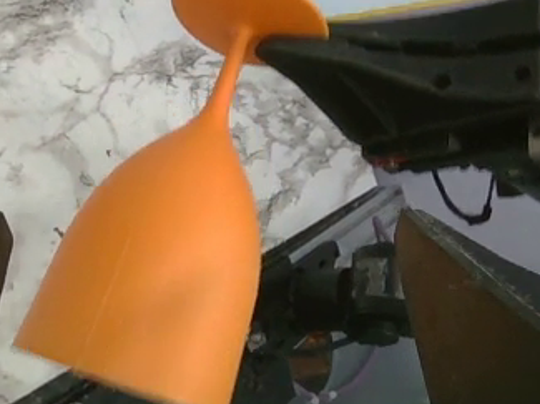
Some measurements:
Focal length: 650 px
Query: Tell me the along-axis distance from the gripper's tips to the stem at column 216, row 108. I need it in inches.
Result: 4.1 inches
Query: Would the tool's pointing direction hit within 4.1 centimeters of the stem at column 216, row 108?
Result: nope
